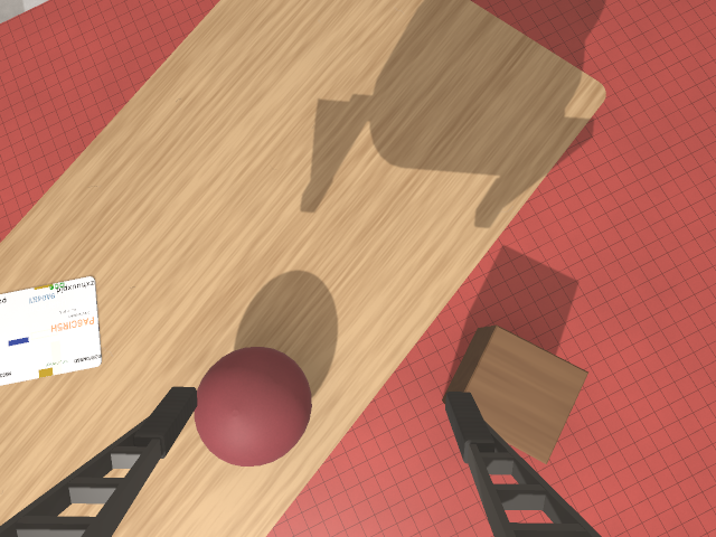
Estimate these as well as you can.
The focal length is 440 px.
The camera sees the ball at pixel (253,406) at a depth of eight inches.
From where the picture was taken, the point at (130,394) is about ten inches away.
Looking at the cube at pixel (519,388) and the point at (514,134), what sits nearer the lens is the cube at pixel (519,388).
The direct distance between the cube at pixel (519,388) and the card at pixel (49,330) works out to ten inches.
